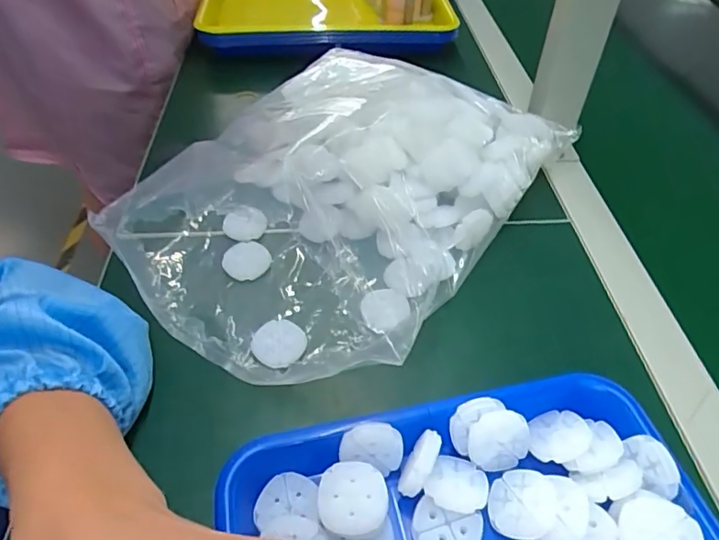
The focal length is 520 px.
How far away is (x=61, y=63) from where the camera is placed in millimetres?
639

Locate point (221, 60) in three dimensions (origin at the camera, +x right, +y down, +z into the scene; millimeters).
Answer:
(-187, -284, 705)

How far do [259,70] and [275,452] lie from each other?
580mm

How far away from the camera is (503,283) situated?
1.312 feet

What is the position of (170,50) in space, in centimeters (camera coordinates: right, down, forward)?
(-24.7, -28.6, 68.0)

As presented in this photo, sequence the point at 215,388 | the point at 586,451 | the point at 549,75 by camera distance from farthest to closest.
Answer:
the point at 549,75, the point at 215,388, the point at 586,451

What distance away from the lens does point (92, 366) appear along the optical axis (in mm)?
295

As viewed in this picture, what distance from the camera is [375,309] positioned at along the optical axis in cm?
38.8

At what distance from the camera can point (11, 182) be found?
36.98 inches

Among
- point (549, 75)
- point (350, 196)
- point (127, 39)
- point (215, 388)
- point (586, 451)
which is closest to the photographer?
point (586, 451)

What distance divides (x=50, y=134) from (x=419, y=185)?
0.624 meters

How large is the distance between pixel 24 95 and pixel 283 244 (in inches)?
21.41

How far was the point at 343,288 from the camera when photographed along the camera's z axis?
16.10 inches

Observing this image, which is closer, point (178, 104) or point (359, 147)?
point (359, 147)

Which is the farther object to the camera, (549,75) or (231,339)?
(549,75)

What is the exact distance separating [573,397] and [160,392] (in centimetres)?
26.5

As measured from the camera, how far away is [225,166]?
45.4cm

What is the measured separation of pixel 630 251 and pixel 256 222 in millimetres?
430

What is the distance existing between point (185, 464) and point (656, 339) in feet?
1.791

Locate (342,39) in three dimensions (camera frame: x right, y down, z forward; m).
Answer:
(-0.023, -0.313, 0.708)

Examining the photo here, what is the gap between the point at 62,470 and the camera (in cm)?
21.6

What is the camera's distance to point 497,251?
1.379 feet

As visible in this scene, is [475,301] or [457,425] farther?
[475,301]
